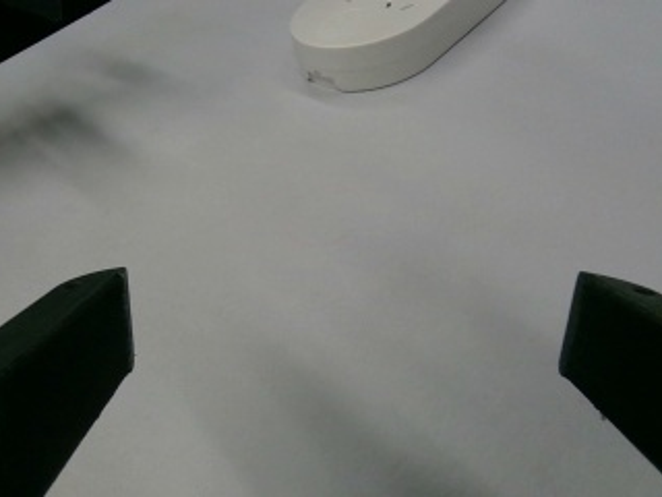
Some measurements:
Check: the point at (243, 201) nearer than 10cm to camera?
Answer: No.
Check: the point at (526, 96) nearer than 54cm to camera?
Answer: Yes.
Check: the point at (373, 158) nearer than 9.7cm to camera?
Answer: No.
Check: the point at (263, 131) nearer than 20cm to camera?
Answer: No.
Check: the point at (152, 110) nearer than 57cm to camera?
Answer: Yes.
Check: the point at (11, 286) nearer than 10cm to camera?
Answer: No.
